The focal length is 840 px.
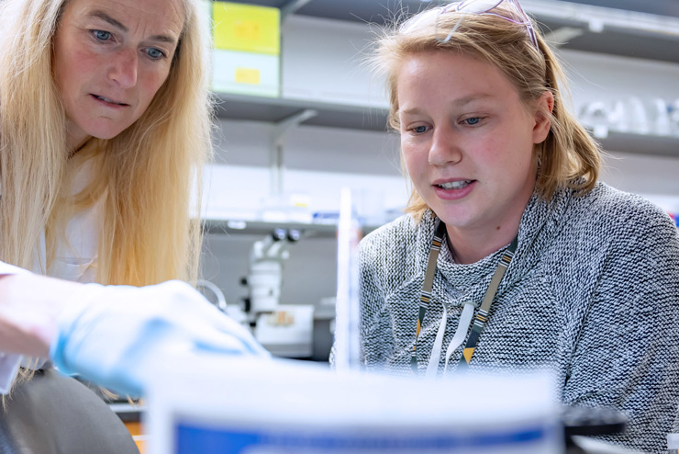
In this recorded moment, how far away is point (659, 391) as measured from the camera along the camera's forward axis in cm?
114

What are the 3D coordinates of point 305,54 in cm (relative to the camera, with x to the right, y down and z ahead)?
(-14, -70, 342)

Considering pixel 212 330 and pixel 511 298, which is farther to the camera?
pixel 511 298

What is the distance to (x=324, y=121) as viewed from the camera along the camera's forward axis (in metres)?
3.35

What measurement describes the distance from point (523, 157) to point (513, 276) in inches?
7.5

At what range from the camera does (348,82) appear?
3480 millimetres

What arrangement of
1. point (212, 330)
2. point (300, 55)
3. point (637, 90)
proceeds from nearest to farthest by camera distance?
point (212, 330)
point (300, 55)
point (637, 90)

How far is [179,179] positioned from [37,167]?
33cm

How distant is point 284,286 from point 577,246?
2113mm

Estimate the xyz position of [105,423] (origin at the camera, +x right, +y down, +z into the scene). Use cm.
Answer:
(-28, 24, 101)

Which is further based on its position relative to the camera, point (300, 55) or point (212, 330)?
point (300, 55)

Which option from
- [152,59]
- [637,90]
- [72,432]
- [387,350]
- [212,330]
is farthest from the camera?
[637,90]

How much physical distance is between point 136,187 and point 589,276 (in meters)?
0.69

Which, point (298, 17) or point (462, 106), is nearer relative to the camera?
point (462, 106)

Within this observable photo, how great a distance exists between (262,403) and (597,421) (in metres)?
0.29

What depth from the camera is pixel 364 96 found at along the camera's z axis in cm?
346

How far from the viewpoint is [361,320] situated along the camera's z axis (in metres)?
1.44

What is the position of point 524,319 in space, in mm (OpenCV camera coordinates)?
(271, 136, 1273)

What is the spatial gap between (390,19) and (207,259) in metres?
1.15

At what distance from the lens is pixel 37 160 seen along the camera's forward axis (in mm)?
1023

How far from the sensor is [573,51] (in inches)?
154

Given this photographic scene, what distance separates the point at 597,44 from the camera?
12.5ft

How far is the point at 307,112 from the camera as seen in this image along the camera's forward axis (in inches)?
122
